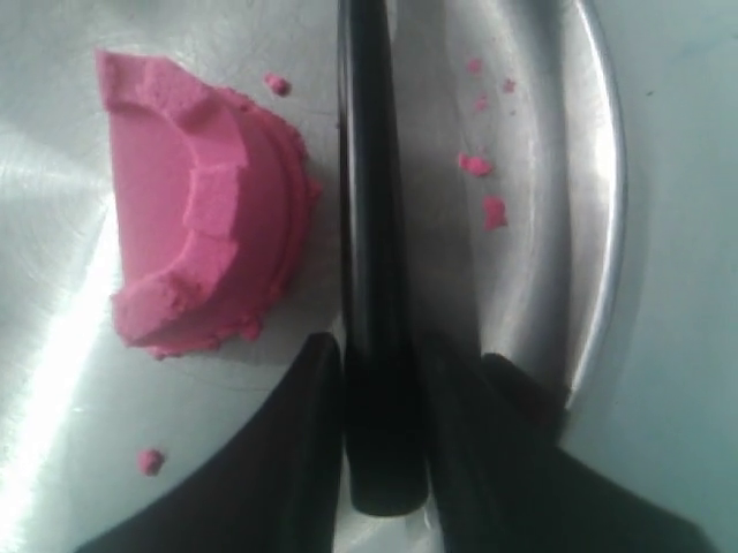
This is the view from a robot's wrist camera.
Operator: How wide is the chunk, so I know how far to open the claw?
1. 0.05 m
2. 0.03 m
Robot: 1. 0.05 m
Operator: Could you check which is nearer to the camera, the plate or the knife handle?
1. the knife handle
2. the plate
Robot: 1. the knife handle
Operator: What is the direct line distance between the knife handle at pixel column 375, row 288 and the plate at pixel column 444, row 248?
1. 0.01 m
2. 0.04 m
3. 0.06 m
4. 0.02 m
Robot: 2. 0.04 m
